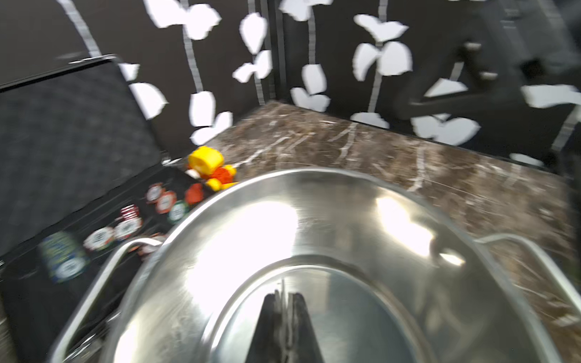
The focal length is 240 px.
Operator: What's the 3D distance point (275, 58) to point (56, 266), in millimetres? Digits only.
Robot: 714
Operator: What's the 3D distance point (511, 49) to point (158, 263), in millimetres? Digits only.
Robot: 278
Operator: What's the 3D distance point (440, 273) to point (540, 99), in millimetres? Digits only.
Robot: 517
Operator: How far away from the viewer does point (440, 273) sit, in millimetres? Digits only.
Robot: 216
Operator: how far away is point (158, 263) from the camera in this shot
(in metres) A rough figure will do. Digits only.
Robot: 0.19
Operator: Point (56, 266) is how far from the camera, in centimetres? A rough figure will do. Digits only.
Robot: 33
